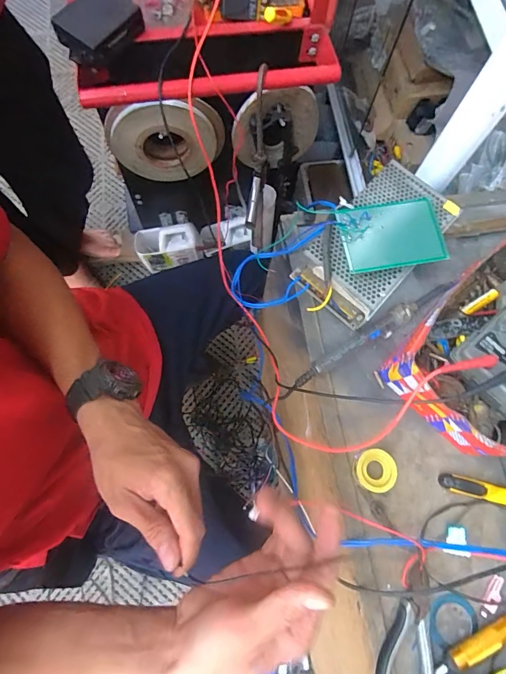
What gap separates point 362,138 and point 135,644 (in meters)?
0.967

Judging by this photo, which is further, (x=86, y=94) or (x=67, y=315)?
(x=86, y=94)

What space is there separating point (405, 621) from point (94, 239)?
117.3cm

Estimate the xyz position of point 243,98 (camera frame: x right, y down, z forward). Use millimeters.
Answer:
(-15, -371, 592)

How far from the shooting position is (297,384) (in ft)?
1.516

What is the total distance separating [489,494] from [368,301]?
0.261 m

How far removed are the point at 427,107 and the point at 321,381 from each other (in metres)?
0.693

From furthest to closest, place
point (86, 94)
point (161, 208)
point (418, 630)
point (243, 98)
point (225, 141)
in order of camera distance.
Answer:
point (161, 208) → point (225, 141) → point (243, 98) → point (86, 94) → point (418, 630)

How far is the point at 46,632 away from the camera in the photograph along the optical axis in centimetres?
31.1

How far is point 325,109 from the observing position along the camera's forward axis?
1.131 meters

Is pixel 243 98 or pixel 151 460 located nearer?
pixel 151 460

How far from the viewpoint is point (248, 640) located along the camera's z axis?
24.4 centimetres

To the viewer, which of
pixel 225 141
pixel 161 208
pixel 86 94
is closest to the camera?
pixel 86 94

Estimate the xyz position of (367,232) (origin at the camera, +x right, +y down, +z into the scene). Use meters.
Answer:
(0.133, -0.122, 0.445)

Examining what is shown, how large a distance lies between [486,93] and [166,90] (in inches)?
15.37

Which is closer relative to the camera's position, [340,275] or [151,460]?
[151,460]

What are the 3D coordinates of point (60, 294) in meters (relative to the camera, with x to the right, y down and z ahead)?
(-0.210, -0.046, 0.415)

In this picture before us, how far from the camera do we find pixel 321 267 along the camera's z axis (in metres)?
0.454

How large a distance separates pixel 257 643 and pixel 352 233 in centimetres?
39.1

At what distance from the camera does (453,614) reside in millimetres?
411

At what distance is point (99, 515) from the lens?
0.550 m

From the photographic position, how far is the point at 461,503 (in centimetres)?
44.3

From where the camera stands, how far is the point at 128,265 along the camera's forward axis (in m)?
1.225
